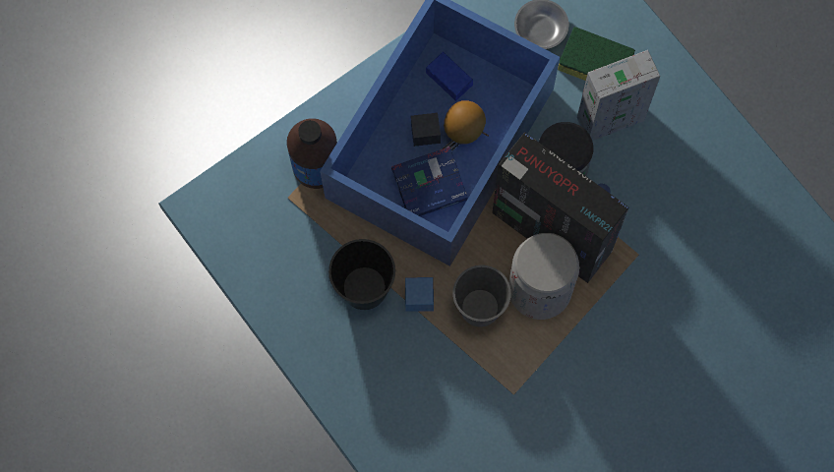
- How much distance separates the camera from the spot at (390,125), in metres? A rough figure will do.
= 2.4
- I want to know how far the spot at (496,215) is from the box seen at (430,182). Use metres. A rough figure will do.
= 0.1
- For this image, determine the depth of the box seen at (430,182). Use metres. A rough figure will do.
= 2.3
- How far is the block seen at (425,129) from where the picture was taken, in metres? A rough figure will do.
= 2.3
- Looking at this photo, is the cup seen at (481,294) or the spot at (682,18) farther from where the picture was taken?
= spot at (682,18)
